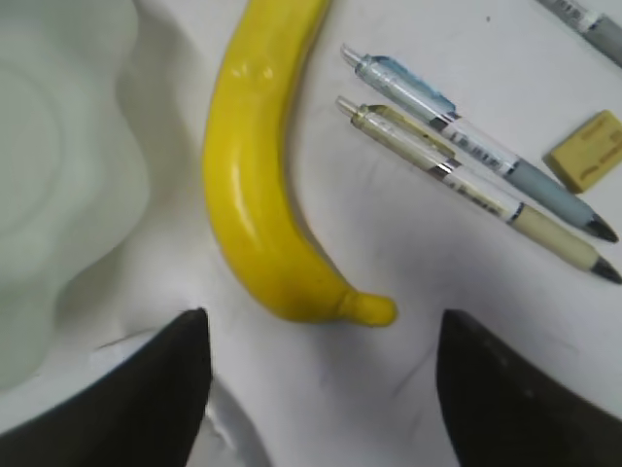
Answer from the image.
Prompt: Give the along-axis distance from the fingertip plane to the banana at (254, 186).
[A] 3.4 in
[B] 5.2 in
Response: A

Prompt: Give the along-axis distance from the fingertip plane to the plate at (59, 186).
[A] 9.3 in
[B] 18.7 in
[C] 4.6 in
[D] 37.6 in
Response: C

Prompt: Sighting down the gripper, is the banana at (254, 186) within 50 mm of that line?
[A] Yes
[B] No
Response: A

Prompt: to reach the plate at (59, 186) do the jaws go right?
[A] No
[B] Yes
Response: A

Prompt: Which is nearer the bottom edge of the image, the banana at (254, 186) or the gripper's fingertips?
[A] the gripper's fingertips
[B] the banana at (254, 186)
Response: A

